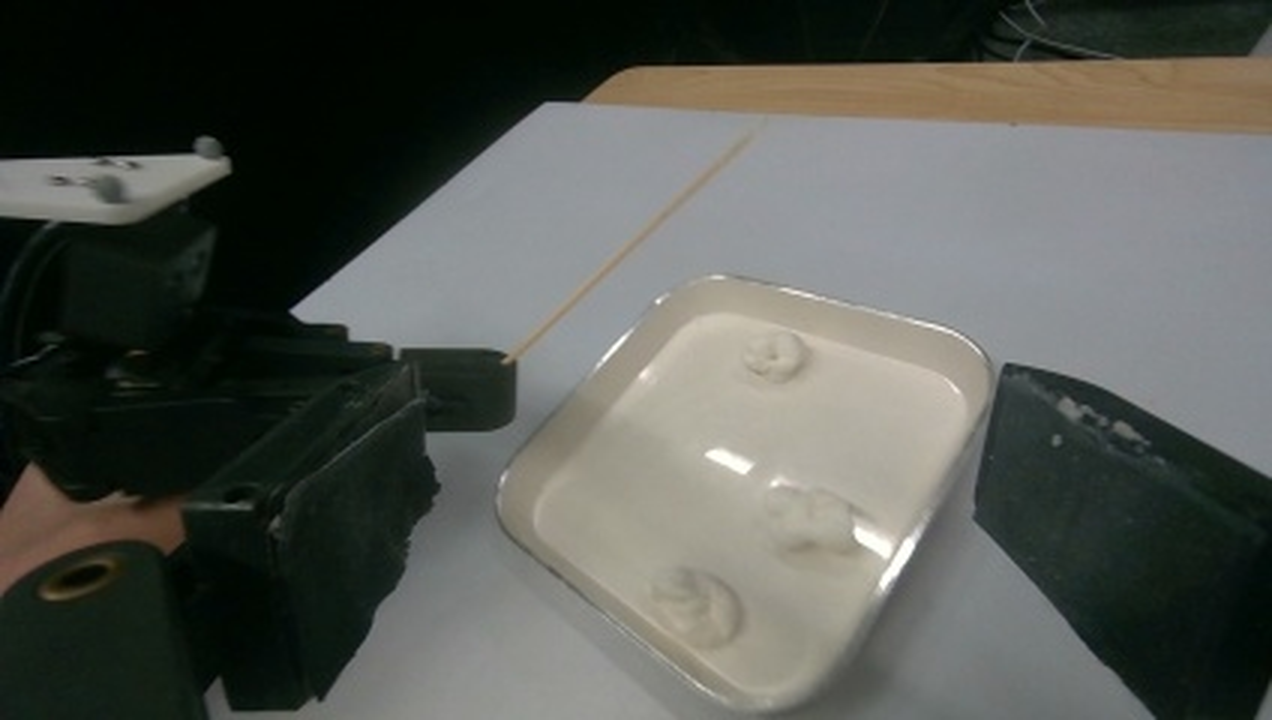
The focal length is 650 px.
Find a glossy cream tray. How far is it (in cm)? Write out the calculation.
Location: (721, 487)
Edge pixels: (625, 627), (880, 312)
Span in pixels = sqrt((880 - 625)^2 + (627 - 312)^2) = 405 px
True span: about 15.1 cm
Depth = focal length * true span / span in pixels = 650 * 15.1 / 405 = 24.2 cm
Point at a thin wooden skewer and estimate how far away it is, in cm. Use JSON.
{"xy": [685, 193], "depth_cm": 39.9}
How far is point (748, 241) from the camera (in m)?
0.344
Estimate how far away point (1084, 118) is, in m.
0.334
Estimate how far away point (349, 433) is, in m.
0.072
